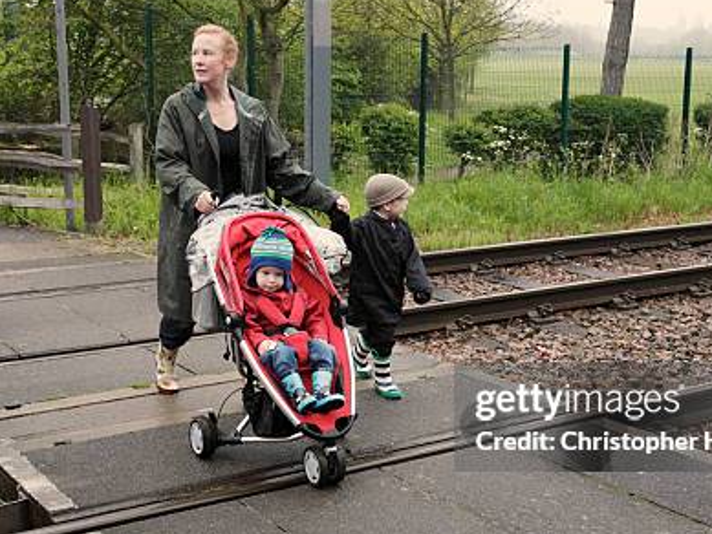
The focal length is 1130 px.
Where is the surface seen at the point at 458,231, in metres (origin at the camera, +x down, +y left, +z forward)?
(-0.41, -1.19, 13.16)

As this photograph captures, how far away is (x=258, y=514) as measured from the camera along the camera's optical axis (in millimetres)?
5147

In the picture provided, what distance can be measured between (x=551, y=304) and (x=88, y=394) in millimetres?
4237

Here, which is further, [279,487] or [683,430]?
[683,430]

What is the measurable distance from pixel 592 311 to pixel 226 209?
4509 millimetres

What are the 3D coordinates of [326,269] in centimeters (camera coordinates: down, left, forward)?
(1, 16, 604)

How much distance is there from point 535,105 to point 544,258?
8242mm

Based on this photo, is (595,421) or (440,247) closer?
(595,421)

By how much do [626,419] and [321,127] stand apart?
467cm

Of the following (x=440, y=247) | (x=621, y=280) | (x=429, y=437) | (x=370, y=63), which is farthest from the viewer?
(x=370, y=63)

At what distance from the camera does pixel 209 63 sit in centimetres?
609

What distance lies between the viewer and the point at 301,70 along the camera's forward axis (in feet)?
64.4

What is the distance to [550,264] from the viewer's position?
38.0ft

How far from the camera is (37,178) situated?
18.9 metres

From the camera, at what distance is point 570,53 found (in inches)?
713

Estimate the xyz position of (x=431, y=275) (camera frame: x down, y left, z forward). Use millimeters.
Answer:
(79, -716, 10823)

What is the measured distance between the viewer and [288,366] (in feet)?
17.7

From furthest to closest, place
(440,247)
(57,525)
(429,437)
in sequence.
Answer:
(440,247) > (429,437) > (57,525)

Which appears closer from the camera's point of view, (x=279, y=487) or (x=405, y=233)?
(x=279, y=487)

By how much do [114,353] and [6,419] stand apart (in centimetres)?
155

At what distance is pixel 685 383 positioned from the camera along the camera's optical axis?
7.41m

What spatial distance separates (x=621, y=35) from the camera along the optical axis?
23.2 m

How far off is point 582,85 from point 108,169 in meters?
8.88
